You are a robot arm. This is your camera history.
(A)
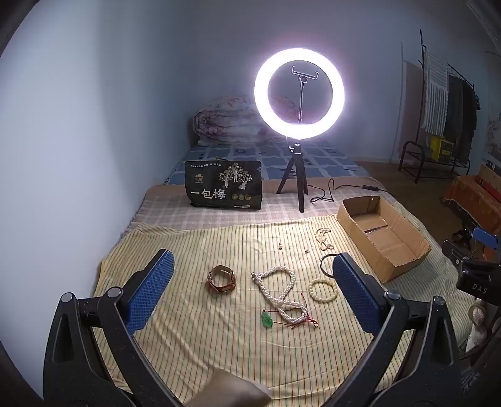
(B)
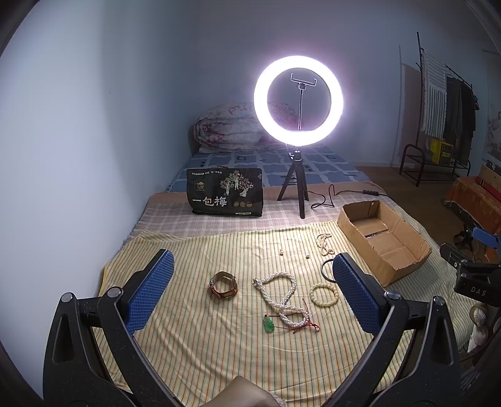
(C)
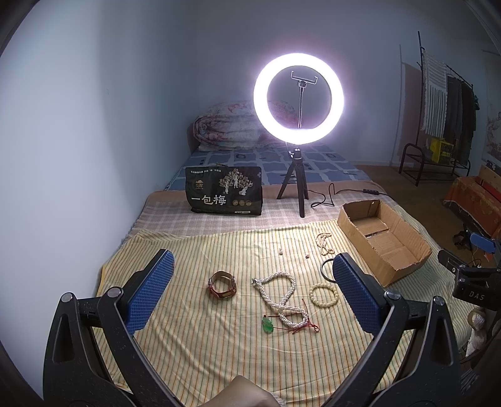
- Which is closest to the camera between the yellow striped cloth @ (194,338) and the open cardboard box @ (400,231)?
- The yellow striped cloth.
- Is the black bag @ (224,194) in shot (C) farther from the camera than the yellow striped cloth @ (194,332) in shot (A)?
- Yes.
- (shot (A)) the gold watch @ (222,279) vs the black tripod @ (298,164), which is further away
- The black tripod.
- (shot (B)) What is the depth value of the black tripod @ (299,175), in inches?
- 22.7 in.
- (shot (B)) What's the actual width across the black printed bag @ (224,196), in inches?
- 5.8 in.
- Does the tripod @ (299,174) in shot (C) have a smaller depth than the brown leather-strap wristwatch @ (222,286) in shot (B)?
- No.
